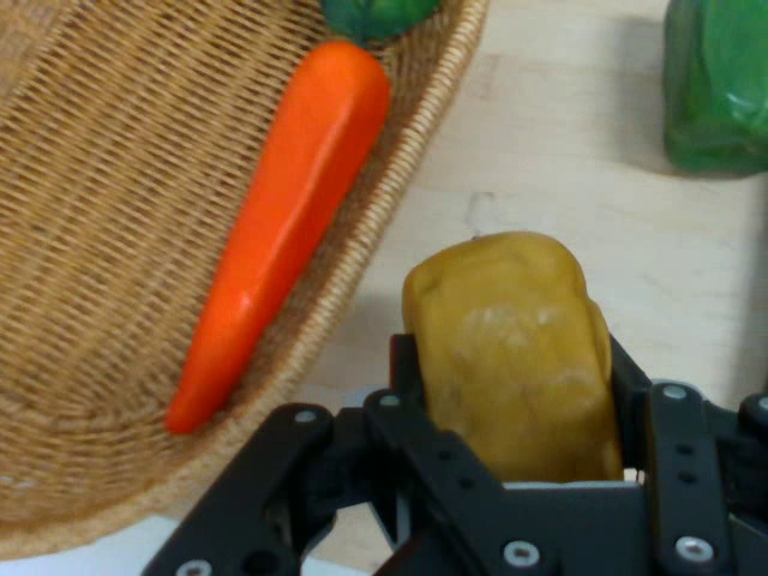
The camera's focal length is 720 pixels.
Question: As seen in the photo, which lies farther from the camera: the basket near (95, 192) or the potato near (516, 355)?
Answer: basket

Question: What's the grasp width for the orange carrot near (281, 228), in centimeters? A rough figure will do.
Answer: 3

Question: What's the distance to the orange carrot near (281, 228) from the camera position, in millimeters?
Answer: 294

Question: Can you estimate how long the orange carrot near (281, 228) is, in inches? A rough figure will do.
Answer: 6

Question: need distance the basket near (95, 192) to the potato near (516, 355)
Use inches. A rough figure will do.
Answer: 10

